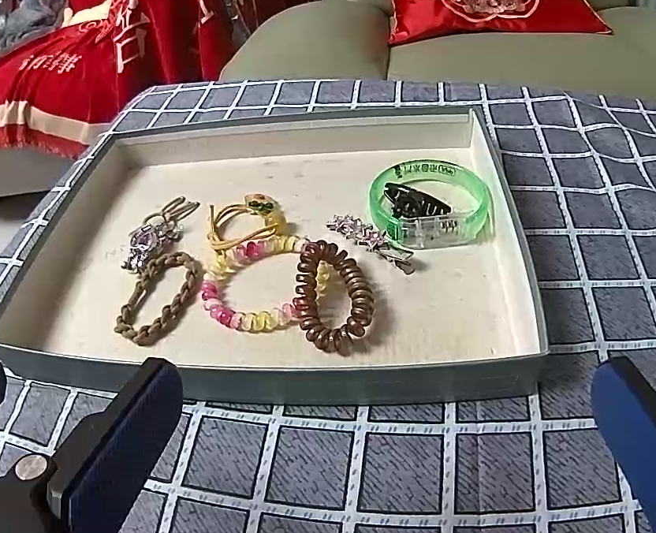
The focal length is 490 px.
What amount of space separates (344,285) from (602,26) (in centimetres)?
79.0

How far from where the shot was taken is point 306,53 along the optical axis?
2.223ft

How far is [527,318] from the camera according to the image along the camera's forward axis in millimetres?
212

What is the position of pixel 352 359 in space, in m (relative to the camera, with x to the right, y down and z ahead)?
(0.011, 0.045, 0.232)

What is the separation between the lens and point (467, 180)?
302 millimetres

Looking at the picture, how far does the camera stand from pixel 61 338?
0.26 meters

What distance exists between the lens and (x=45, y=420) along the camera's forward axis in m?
0.23

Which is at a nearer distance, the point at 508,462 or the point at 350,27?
the point at 508,462

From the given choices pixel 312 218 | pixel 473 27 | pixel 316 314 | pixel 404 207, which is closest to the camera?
pixel 316 314

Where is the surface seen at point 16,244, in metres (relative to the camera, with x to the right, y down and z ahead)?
(-0.248, -0.011, 0.328)

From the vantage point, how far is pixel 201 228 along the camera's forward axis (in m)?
0.31

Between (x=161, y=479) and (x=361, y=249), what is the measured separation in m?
0.17

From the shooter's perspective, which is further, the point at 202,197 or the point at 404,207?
the point at 202,197

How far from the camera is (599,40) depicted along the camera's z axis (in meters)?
0.67

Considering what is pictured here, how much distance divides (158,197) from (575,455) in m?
0.31

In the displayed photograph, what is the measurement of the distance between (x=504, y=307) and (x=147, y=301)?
200 mm

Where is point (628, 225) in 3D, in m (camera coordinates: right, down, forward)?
(0.192, -0.024, 0.269)

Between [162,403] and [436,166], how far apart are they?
25.7 cm

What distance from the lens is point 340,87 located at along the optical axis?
0.44m

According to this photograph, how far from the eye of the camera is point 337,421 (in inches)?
8.39

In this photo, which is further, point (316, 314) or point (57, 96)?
point (57, 96)

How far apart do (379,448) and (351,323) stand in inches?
2.37

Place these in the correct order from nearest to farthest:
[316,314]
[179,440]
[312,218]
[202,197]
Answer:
[179,440]
[316,314]
[312,218]
[202,197]
